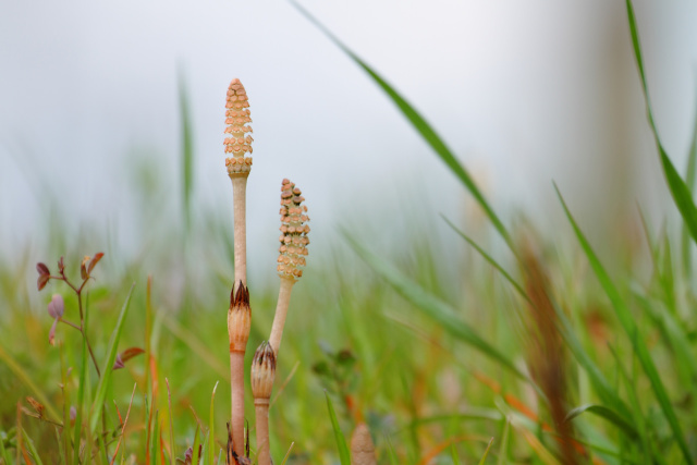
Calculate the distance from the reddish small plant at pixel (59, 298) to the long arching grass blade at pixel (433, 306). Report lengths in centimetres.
11.7 cm

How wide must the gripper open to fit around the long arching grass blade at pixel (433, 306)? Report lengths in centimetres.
0.6 cm

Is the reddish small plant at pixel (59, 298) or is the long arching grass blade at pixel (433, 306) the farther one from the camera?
the long arching grass blade

